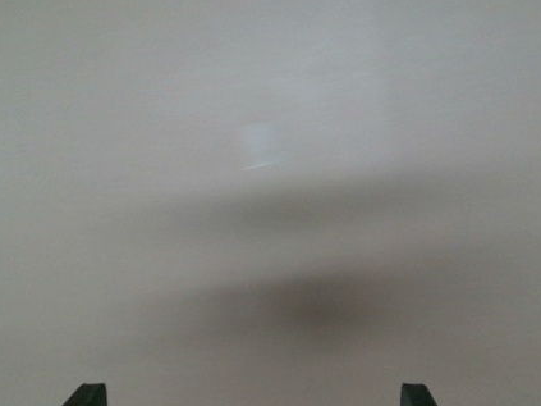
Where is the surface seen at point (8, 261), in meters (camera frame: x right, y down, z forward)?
(-0.200, 0.045, 0.381)

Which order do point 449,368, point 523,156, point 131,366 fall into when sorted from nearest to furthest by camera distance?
1. point 523,156
2. point 449,368
3. point 131,366

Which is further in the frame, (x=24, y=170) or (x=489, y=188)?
(x=24, y=170)

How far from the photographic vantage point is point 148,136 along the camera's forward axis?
35.6cm

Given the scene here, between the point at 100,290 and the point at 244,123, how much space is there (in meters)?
0.167

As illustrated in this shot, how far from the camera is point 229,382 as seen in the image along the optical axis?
378 millimetres

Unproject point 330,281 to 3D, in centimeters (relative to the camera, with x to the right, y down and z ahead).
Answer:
(4.4, 5.7, 35.9)

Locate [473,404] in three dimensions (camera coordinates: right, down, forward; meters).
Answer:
(0.152, 0.150, 0.362)

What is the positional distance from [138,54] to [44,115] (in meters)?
0.083

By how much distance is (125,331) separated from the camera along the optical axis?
0.380 metres

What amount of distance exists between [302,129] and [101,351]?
0.228 meters

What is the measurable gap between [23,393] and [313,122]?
312 millimetres

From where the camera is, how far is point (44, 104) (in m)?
0.361

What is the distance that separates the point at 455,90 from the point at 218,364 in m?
0.262

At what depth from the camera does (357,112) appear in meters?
0.340

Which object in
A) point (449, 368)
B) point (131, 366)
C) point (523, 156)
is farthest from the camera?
point (131, 366)

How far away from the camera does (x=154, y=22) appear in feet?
1.130

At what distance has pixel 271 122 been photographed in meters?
0.347

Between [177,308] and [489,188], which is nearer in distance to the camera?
[489,188]

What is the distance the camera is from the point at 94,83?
0.355 m

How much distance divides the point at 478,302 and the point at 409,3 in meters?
0.214

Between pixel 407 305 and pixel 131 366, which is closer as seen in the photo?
pixel 407 305

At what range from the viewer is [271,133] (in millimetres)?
348
